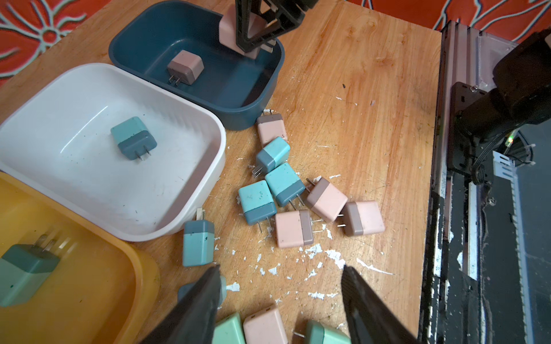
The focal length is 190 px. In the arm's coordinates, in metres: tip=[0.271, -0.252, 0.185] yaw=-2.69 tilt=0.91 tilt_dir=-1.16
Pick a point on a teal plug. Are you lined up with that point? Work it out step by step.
Teal plug: pixel (198, 253)
Where the gripper would land, going straight down: (271, 267)
Error right in the picture ≈ -0.082 m
Error up in the picture ≈ 0.013 m
Picture right, in the arm's axes = (cos(yaw), sin(yaw)) = (cos(-2.69), sin(-2.69)) = (-0.900, -0.436)
Picture up, in the arm's axes = (-sin(yaw), cos(yaw)) = (0.436, -0.900)
Move = error right × picture right + error up × picture up = -0.082 × (-0.900, -0.436) + 0.013 × (0.436, -0.900) = (0.079, 0.024) m
New position = tip + move = (0.271, -0.252) + (0.079, 0.024) = (0.350, -0.228) m
Distance to move = √(0.079² + 0.024²) = 0.083 m
Lined up (within 0.02 m)? 0.083 ≥ 0.02, so no
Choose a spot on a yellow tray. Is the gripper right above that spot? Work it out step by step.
Yellow tray: pixel (92, 301)
Where the gripper would land, going straight down: (271, 267)
Error right in the picture ≈ -0.202 m
Error up in the picture ≈ -0.033 m
Picture right, in the arm's axes = (cos(yaw), sin(yaw)) = (cos(-2.69), sin(-2.69)) = (-0.900, -0.436)
Picture up, in the arm's axes = (-sin(yaw), cos(yaw)) = (0.436, -0.900)
Move = error right × picture right + error up × picture up = -0.202 × (-0.900, -0.436) + (-0.033) × (0.436, -0.900) = (0.167, 0.118) m
New position = tip + move = (0.271, -0.252) + (0.167, 0.118) = (0.438, -0.134) m
Distance to move = √(0.167² + 0.118²) = 0.204 m
Lined up (within 0.02 m)? 0.204 ≥ 0.02, so no
